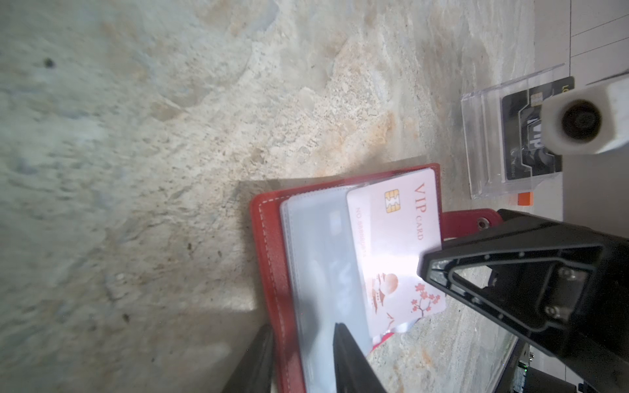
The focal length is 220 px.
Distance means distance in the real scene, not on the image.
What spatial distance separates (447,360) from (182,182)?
27.6 centimetres

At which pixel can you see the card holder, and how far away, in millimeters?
(269, 245), 92 millimeters

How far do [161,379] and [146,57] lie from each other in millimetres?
99

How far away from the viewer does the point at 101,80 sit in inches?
2.52

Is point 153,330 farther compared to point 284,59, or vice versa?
point 284,59

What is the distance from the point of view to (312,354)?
0.10 m

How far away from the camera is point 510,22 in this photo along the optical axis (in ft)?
1.14

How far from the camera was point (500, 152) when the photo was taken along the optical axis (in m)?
0.24

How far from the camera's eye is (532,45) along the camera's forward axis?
0.46 metres

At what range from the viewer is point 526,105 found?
0.743 feet

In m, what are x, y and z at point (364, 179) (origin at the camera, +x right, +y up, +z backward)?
(0.035, 0.016, -0.128)

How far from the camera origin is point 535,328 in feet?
0.42

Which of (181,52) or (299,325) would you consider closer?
(181,52)

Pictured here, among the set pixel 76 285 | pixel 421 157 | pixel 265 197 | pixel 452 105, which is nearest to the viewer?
pixel 76 285

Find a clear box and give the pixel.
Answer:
[483,146]

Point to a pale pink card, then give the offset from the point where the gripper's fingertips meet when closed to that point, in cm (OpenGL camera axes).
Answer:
(398, 231), offset (5.8, 3.8, -3.9)

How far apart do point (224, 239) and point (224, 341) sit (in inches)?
1.46

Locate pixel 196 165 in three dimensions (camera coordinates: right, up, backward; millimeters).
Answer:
(-39, 14, -79)

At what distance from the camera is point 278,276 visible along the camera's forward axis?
0.312 ft

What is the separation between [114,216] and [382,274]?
0.13m
